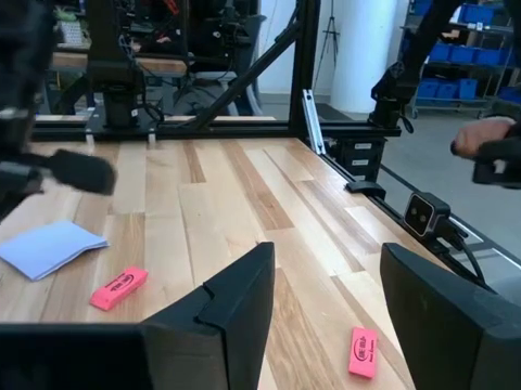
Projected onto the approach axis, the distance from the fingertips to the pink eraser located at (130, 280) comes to 17.7 cm.
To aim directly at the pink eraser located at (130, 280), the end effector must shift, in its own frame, down.
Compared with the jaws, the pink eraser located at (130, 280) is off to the left.
